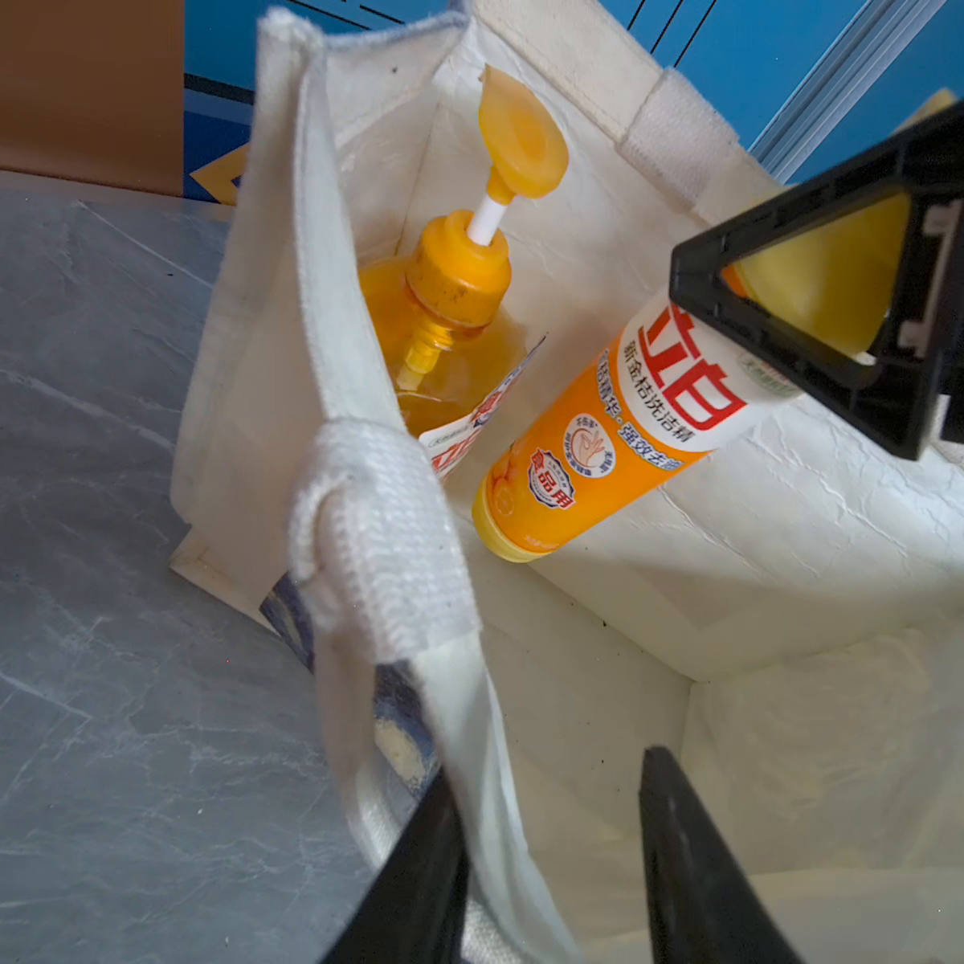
(1) Measured only along the gripper's pointing direction, how far away from the fingertips is the orange dish soap bottle at pixel 452,343?
Solution: 146 millimeters
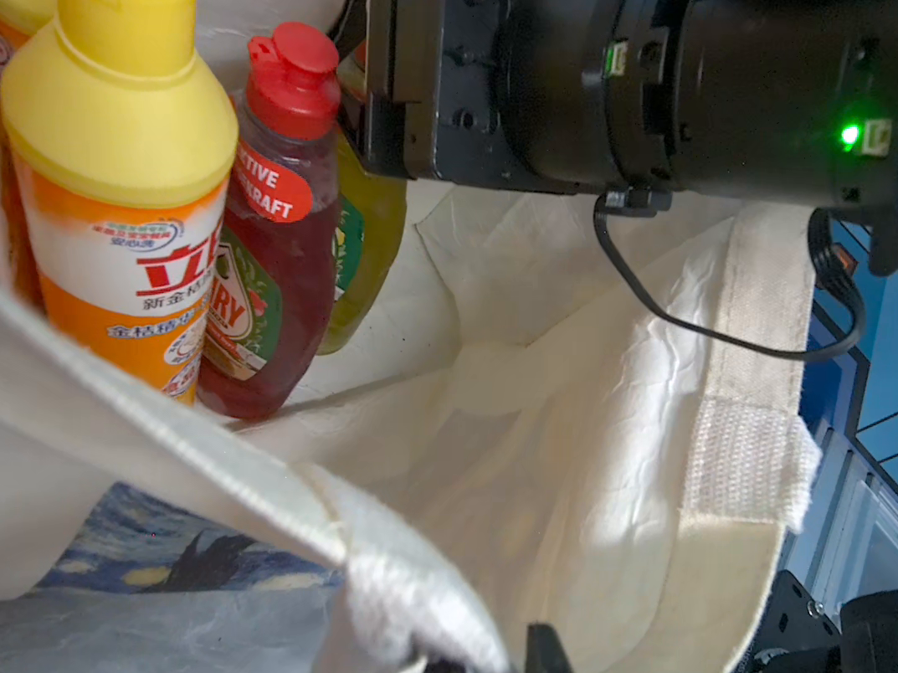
(2) Measured only along the gripper's pointing direction, how far away from the fingertips is the red-capped bottle at pixel 276,241?
Solution: 154 millimeters
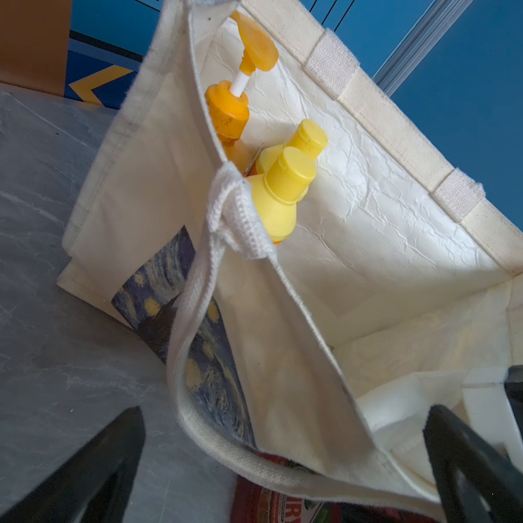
(3) Measured only along the gripper's pointing direction, how far away from the fingertips is the shopping bag at pixel 371,262?
Solution: 230 millimeters
